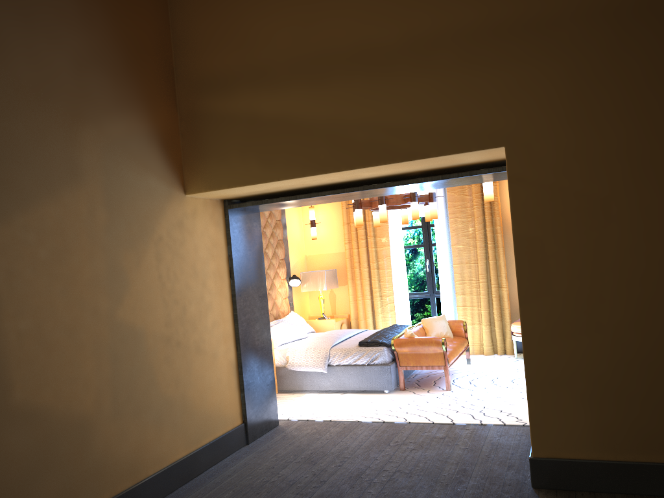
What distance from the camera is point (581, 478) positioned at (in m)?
3.57

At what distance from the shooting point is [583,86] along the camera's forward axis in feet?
11.5

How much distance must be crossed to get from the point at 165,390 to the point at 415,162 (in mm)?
2443

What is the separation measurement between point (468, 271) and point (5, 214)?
650cm

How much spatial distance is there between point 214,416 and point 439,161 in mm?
2721

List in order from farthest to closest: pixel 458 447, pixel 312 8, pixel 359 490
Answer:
1. pixel 458 447
2. pixel 312 8
3. pixel 359 490

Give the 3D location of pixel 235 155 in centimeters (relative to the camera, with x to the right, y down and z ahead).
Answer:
(-74, -82, 445)

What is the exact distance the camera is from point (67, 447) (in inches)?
133

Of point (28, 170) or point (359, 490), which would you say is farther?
point (359, 490)

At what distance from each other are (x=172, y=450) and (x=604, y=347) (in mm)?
3050

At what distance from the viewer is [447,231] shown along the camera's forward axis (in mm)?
8536

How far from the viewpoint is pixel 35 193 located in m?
3.31

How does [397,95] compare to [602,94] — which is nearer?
[602,94]

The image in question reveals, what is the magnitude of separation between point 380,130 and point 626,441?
252cm

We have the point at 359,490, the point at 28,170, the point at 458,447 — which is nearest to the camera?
the point at 28,170

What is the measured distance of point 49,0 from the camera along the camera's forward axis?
352cm

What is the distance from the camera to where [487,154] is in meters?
3.92

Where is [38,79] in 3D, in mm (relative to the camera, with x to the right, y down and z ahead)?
(-1734, -1074, 3398)

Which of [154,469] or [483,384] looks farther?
[483,384]

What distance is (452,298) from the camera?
8.49 metres

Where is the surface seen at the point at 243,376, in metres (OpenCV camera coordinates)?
(-0.79, 1.03, 5.14)

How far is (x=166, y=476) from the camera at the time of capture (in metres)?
4.12

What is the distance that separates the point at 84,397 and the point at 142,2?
114 inches
